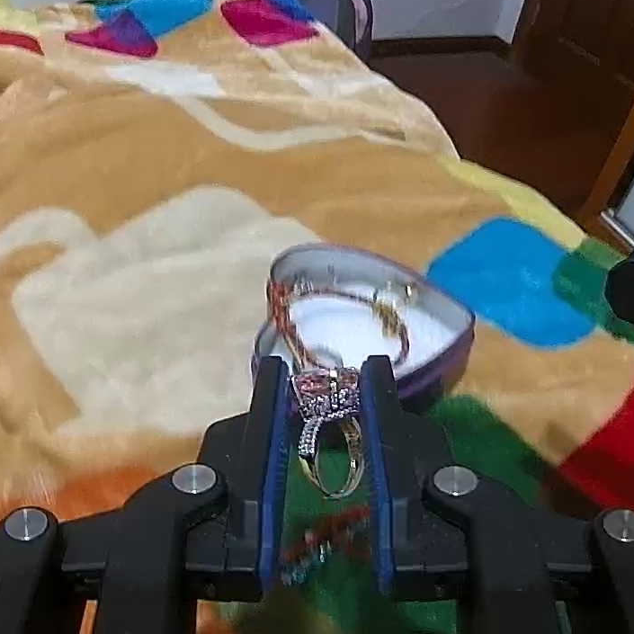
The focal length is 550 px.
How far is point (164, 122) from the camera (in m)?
0.36
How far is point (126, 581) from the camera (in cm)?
5.8
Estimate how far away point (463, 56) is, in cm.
215.9
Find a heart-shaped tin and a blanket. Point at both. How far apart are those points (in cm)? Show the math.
Heart-shaped tin: pixel (453, 349), depth ~ 23.0 cm
Blanket: pixel (13, 196), depth ~ 29.1 cm
Offset across the image ~ 25.2 cm
Depth offset = 29.1 - 23.0 = 6.1 cm
Distance = sqrt(offset across the image**2 + depth offset**2) = sqrt(25.2**2 + 6.1**2) = 25.9 cm
